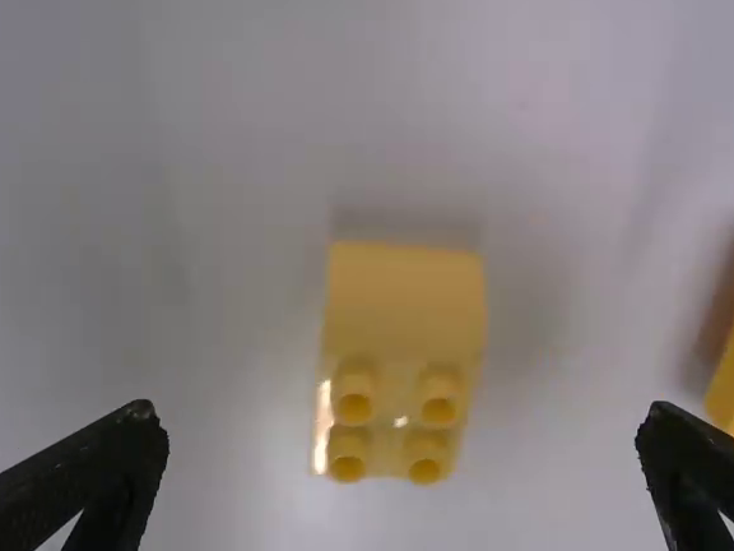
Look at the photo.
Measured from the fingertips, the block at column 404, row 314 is 23 mm away.
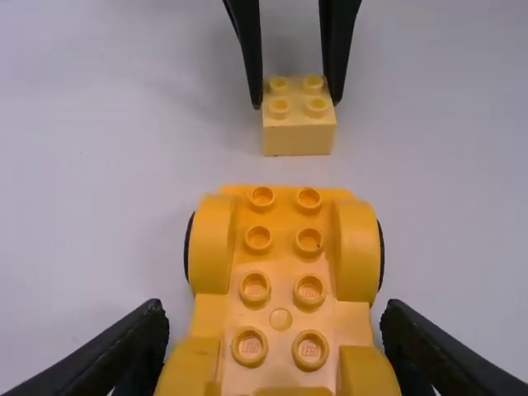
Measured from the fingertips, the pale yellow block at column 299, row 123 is 80 mm away.
